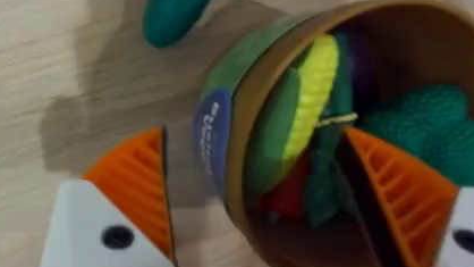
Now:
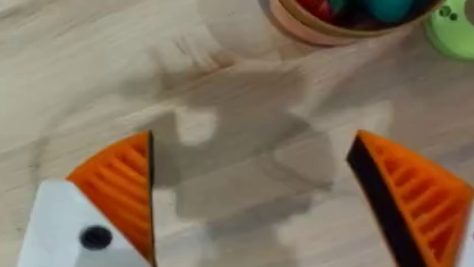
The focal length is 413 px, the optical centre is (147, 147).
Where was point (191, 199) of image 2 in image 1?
out of view
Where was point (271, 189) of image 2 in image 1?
out of view
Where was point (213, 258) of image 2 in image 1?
out of view
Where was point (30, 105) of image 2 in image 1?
out of view
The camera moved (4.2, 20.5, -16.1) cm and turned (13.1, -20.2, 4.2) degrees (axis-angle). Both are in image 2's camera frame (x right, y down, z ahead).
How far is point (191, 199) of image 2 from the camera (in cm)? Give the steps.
Match in image 1: out of view, so can't triangulate
Estimated depth ≈ 41.4 cm
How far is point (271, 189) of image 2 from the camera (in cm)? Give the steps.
Match in image 1: out of view, so can't triangulate
Estimated depth ≈ 40.4 cm
